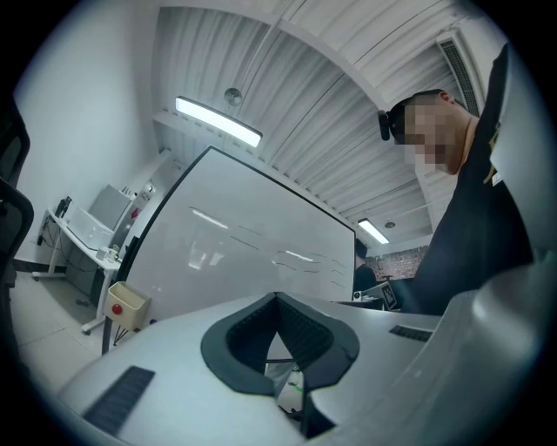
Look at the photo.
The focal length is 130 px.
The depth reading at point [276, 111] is 4.4 feet.
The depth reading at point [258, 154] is 6.4 feet.
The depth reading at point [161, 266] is 1.2 feet.
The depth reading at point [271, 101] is 4.1 feet.
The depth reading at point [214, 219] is 1.7 feet.
